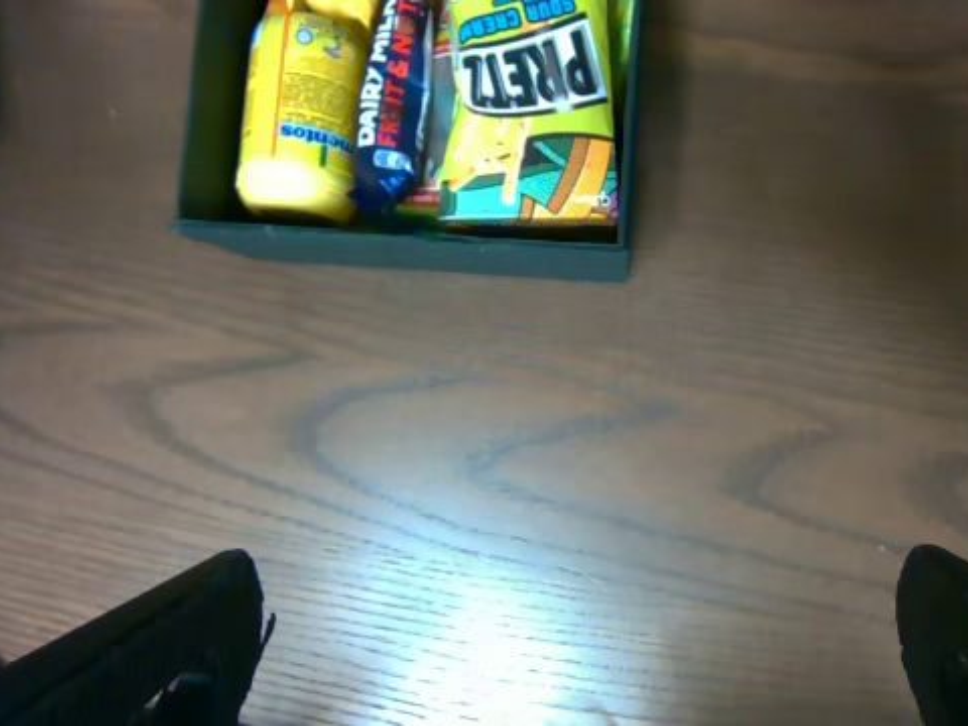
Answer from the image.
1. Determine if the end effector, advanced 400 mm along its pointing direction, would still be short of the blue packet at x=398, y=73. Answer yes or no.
no
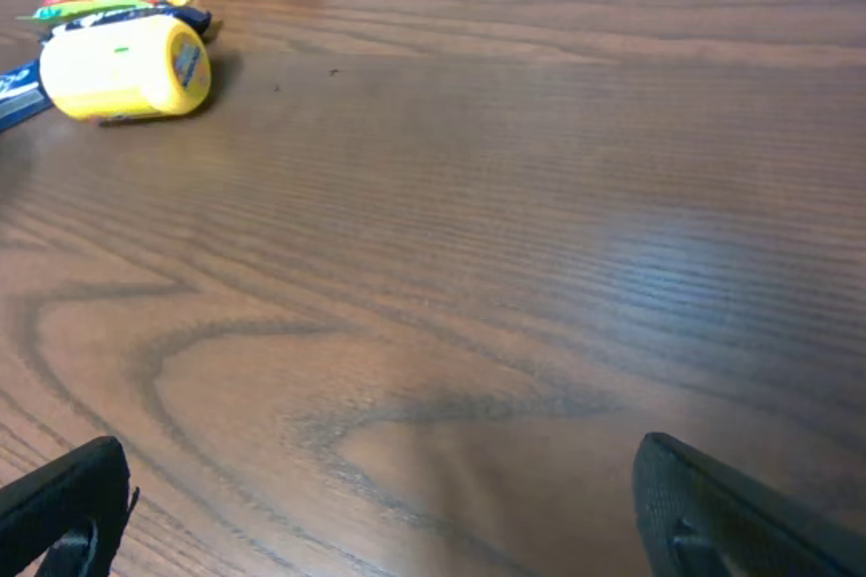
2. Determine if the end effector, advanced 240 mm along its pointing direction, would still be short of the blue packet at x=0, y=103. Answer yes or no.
yes
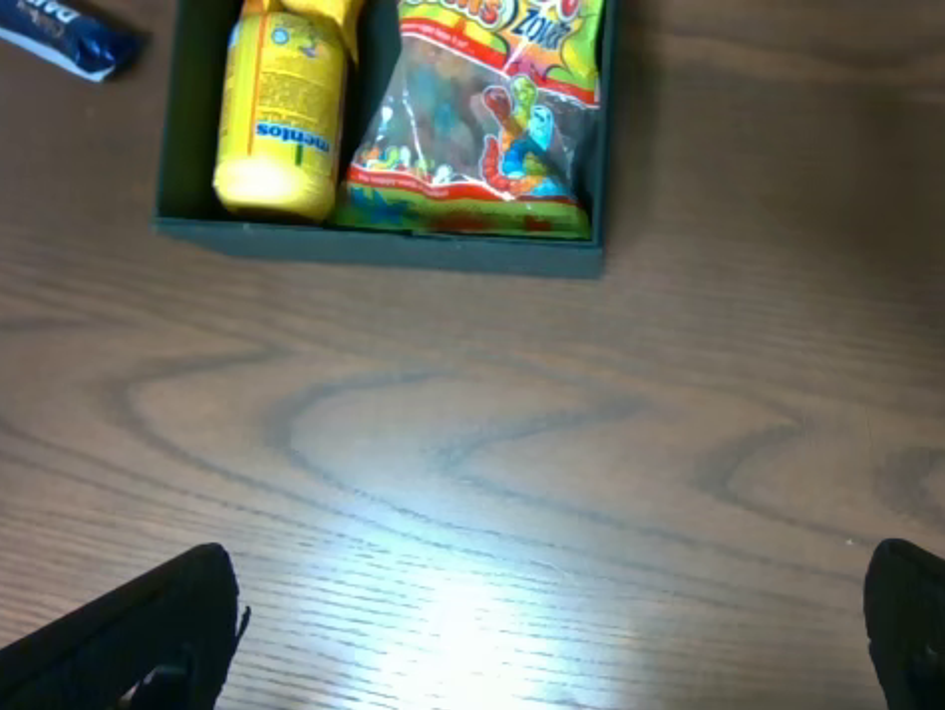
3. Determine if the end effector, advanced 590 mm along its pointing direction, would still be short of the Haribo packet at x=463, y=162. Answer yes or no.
no
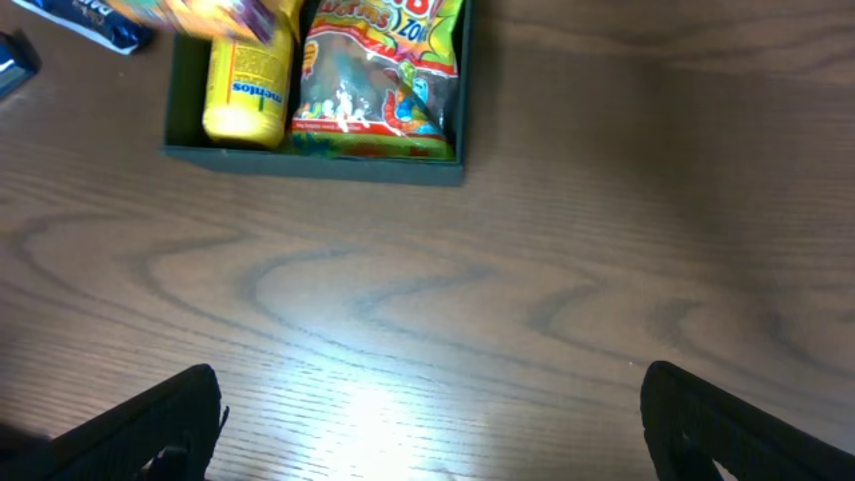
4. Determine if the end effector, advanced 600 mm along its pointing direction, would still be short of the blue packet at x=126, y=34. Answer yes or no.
no
